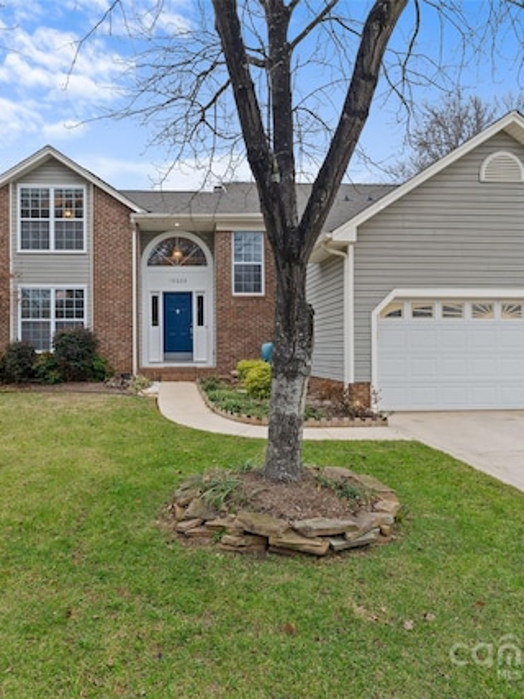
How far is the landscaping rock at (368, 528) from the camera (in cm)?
368.5
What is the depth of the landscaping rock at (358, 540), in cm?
354.7
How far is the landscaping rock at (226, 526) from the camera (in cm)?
368.3
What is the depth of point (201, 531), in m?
3.741
